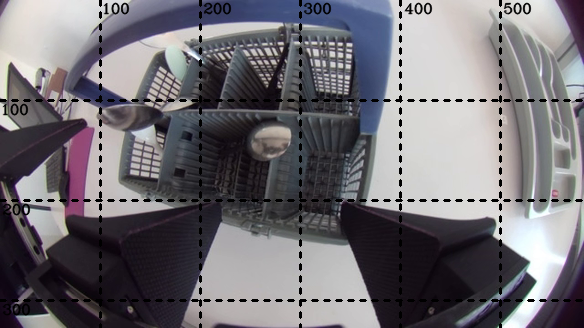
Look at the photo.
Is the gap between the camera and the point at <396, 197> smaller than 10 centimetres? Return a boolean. False
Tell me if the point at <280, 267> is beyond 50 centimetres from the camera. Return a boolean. False
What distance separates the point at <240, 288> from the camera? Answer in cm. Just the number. 25
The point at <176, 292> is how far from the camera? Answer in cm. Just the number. 5
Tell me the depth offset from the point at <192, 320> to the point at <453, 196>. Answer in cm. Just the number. 8
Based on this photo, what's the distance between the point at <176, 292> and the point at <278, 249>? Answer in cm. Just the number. 31
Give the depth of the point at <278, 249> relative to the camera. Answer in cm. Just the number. 34
